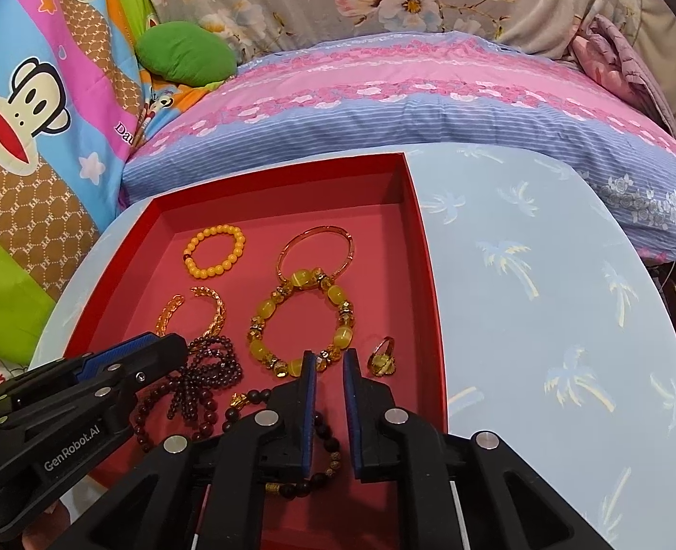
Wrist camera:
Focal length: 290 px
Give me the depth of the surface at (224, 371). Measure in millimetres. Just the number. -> 163
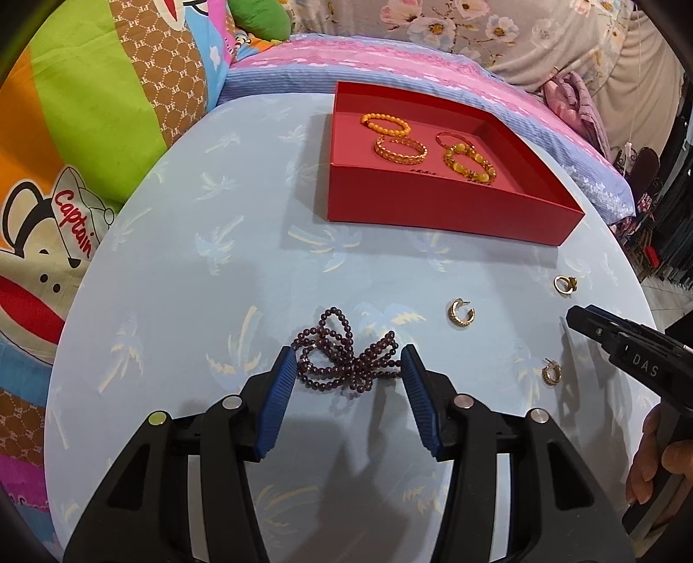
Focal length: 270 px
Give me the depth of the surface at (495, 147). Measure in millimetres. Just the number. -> 308
